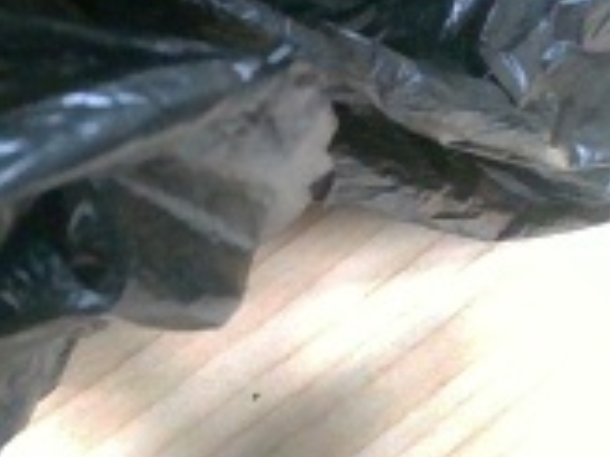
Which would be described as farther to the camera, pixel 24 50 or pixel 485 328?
pixel 485 328

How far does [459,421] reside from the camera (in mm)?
161

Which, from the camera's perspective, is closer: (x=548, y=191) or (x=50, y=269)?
(x=50, y=269)

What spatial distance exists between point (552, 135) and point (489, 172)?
0.029 metres

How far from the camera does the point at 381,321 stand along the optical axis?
17.0 centimetres

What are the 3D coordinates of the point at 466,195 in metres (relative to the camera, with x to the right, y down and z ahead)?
(0.023, -0.005, 0.123)

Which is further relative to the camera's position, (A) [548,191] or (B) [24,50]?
(A) [548,191]

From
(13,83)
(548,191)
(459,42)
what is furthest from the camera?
(548,191)

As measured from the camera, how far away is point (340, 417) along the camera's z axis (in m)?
0.160

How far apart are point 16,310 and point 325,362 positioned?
11.3 cm

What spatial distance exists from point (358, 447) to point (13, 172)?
0.124 meters

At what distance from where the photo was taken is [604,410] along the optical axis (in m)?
0.162

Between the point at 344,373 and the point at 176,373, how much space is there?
3.3 cm

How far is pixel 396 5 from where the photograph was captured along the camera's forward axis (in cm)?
9.9

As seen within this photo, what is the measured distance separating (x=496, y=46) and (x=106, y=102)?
0.054 meters

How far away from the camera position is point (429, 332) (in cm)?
16.9

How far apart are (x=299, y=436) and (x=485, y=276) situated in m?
0.051

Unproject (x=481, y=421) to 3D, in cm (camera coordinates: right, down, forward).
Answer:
(3.2, 3.6, 16.1)

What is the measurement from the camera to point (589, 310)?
0.562ft

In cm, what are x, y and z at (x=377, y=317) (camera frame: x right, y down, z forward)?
(1.4, 1.8, 17.0)

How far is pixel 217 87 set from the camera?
0.055m

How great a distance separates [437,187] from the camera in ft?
0.390

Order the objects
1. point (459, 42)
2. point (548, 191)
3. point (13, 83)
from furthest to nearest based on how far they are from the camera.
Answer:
point (548, 191)
point (459, 42)
point (13, 83)
